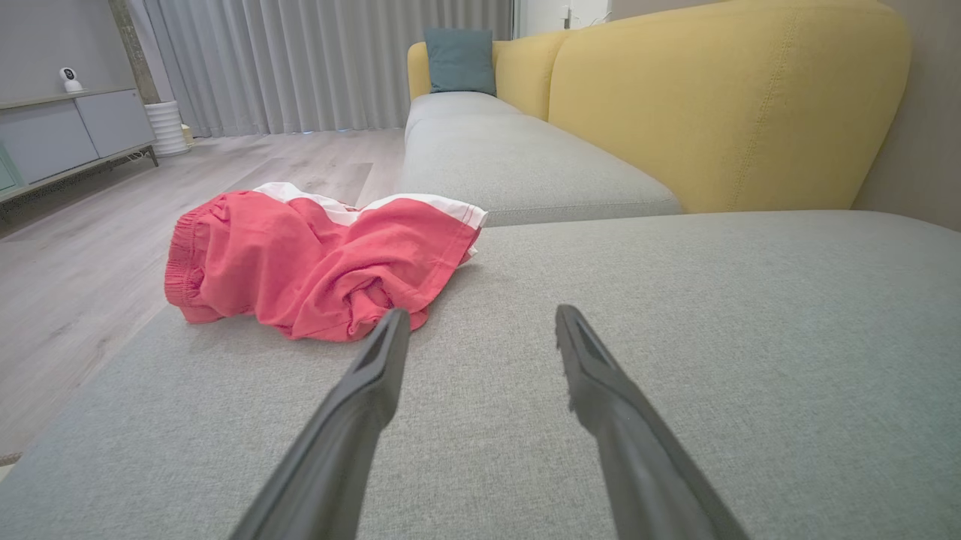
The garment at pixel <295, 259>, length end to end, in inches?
9.1 inches.
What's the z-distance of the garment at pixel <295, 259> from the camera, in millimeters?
305 millimeters.
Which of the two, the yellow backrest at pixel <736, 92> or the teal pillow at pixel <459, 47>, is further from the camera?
The teal pillow.
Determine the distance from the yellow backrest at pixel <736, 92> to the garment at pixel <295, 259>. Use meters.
0.741 meters.
